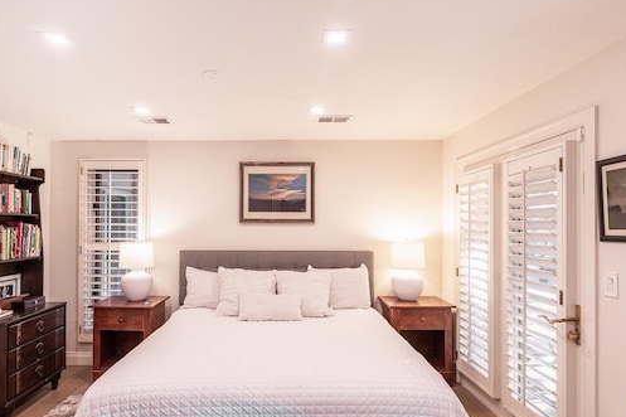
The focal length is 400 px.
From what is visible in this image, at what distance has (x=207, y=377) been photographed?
2.10m

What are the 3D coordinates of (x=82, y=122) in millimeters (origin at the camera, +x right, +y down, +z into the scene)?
(-2184, -810, 3623)

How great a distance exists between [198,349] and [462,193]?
2.85 meters

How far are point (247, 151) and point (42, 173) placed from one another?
2136 millimetres

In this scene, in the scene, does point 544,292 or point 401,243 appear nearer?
point 544,292

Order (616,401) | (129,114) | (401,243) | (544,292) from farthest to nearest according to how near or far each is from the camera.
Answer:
(401,243) → (129,114) → (544,292) → (616,401)

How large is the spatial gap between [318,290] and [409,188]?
1626 mm

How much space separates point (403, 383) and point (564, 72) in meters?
2.18

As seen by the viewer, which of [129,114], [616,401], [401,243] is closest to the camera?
[616,401]

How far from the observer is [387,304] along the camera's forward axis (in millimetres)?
3986

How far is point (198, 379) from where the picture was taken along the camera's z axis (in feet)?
6.81

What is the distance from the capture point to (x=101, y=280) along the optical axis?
421 centimetres

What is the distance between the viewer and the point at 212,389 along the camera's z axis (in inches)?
79.7

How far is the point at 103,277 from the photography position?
166 inches

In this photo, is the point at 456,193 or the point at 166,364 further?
the point at 456,193

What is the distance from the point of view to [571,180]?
256cm

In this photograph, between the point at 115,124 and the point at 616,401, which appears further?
the point at 115,124

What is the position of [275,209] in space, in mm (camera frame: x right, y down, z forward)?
(-432, 19, 4419)

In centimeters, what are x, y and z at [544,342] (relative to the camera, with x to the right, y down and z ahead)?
(150, 88, 270)

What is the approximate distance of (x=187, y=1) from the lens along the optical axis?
5.82ft

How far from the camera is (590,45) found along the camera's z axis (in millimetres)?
2381

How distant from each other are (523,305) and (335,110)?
6.74ft

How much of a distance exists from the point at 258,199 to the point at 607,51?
3.10m
